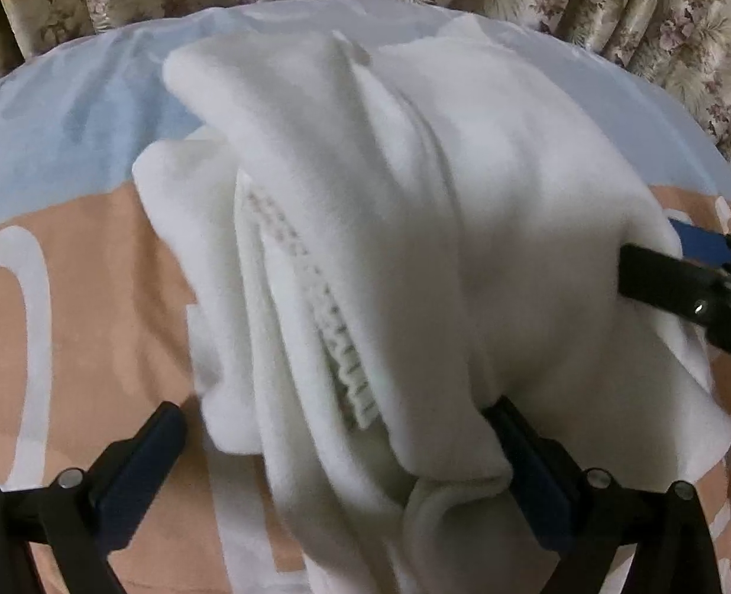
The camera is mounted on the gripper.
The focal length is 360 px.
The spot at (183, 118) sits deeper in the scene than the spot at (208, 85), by 3 in.
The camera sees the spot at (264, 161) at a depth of 3 in.
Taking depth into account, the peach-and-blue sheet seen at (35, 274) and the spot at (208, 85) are 5 in apart.
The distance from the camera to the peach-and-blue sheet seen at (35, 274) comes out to 4 in.
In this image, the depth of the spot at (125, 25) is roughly 12 in.
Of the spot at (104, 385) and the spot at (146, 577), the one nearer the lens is the spot at (146, 577).
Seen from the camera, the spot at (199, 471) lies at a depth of 4 in.
